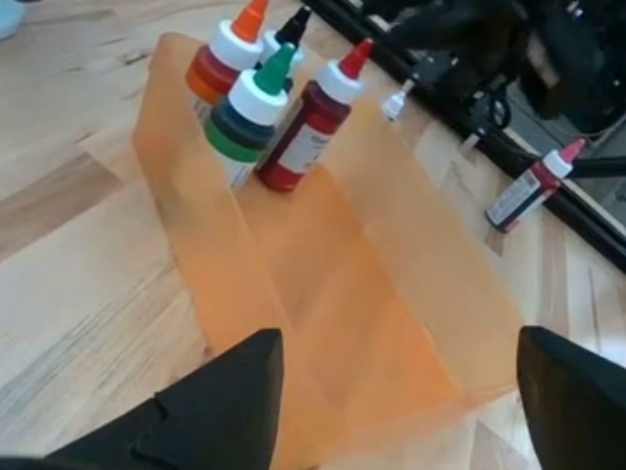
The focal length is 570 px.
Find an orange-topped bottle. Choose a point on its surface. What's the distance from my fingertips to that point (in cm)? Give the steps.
Where the fingertips would meet: at (405, 356), depth ≈ 11.0 cm
Orange-topped bottle: at (228, 54), depth ≈ 31.0 cm
Forward = object depth - fingertip depth = 31.0 - 11.0 = 20.0 cm
Right of the fingertips ≈ -7.9 cm
Down from the fingertips ≈ -13.1 cm
Total distance = sqrt(forward^2 + right^2 + down^2) = sqrt(20.0^2 + (-7.9)^2 + (-13.1)^2) = 25.2 cm
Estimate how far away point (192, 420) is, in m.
0.069
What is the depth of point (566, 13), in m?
0.332
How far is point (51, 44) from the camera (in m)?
0.376
